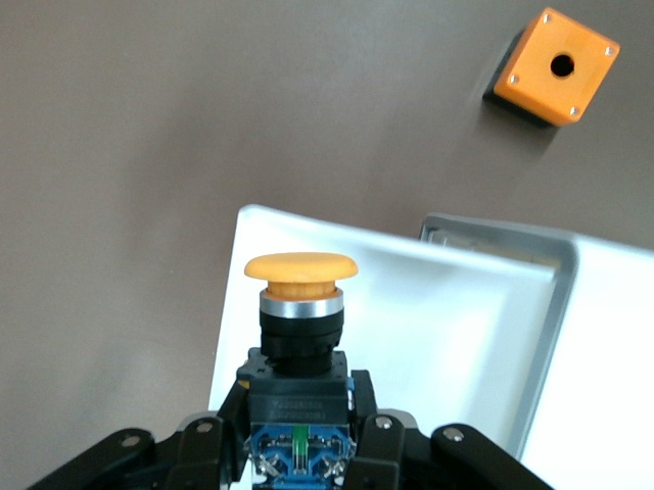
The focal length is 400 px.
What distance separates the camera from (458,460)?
9.8cm

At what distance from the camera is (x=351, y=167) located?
438 mm

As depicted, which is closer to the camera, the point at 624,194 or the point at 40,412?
the point at 624,194

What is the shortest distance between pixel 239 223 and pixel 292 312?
0.437 ft

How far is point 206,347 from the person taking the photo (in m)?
0.48

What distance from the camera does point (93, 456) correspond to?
0.331 feet

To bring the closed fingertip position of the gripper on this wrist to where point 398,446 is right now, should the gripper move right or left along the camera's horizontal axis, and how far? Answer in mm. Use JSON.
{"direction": "right", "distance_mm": 29}

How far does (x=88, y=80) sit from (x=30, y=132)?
0.298 feet

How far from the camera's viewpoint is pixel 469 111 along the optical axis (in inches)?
16.67

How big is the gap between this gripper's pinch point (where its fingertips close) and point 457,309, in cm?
12.2

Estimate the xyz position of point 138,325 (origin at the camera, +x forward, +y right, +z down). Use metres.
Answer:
(0.476, -0.231, 0.095)

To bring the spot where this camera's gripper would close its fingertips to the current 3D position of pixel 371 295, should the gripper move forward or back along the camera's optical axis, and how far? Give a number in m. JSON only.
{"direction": "forward", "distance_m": 0.086}

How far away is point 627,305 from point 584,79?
0.25m

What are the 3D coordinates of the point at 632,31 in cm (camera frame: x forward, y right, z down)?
(40.6, 31.2, -22.3)

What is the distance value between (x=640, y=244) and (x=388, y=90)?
332 mm

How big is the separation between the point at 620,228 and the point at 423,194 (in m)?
0.23

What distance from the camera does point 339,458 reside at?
0.13 metres

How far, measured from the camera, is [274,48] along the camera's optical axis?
420 millimetres

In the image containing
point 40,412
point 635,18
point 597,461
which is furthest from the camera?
point 40,412

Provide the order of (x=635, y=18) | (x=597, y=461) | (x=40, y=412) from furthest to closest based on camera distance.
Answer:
(x=40, y=412) > (x=635, y=18) > (x=597, y=461)

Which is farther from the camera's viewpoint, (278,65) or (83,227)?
(83,227)

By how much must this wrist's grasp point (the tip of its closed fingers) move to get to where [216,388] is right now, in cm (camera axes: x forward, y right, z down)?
(10.2, -6.5, 3.6)

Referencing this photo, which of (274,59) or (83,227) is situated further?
(83,227)

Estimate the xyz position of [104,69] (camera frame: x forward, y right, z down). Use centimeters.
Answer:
(42.8, -24.5, -19.3)

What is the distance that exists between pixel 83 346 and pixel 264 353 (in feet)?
1.49

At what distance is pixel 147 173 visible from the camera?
0.45 metres

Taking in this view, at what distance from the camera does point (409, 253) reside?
0.781ft
